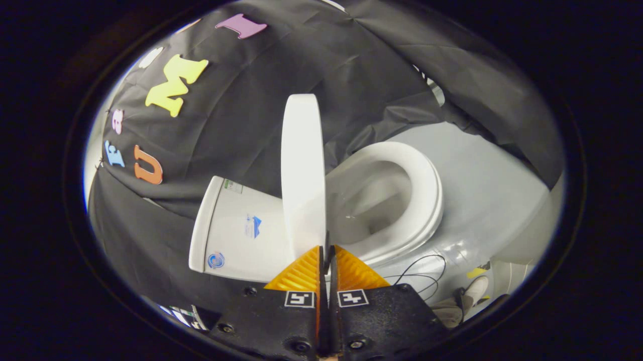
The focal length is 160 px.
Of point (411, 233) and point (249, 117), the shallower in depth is point (411, 233).
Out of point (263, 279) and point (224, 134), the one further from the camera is point (224, 134).
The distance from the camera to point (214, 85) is 52.8 centimetres.
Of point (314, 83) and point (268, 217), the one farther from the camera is point (314, 83).
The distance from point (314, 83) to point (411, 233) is 91.9 centimetres.
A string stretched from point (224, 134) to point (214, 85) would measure 35.7 centimetres.
